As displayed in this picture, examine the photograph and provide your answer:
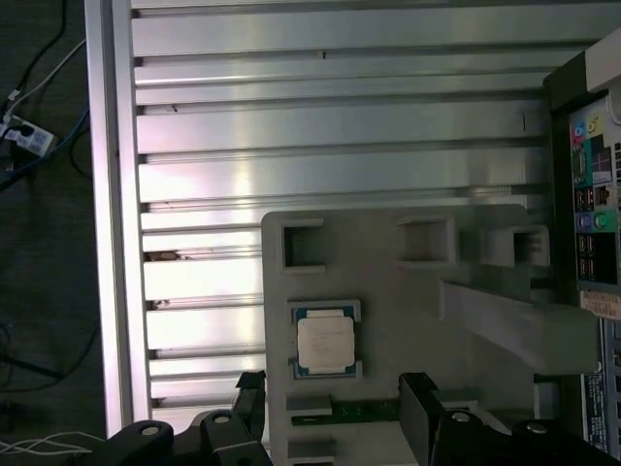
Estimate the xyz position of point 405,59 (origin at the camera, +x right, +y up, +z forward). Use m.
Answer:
(0.079, 0.147, 0.316)

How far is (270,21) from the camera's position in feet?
1.025

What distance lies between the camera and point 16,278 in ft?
3.674

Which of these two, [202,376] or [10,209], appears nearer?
[202,376]

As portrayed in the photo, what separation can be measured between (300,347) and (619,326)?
22.7 cm

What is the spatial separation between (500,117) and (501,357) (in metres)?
0.198

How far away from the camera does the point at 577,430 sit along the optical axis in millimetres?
305

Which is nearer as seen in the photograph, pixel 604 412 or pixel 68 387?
pixel 604 412

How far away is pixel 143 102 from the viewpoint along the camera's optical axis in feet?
1.017

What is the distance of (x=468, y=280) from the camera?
0.311 m

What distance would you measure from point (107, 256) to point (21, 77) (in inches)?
45.93

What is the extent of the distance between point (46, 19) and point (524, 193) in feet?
4.539

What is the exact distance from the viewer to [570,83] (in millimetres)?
278

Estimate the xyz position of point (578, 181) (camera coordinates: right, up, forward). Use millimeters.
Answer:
(206, 43, 291)

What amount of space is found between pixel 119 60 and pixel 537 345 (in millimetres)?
349

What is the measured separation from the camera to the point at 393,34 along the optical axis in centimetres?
31.6

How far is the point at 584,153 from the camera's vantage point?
285 mm

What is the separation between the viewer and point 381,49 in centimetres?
31.6

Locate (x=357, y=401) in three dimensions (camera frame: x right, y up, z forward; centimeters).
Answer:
(3.8, -13.2, 30.8)

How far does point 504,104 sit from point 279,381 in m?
0.293

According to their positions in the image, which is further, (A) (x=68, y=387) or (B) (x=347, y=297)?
(A) (x=68, y=387)
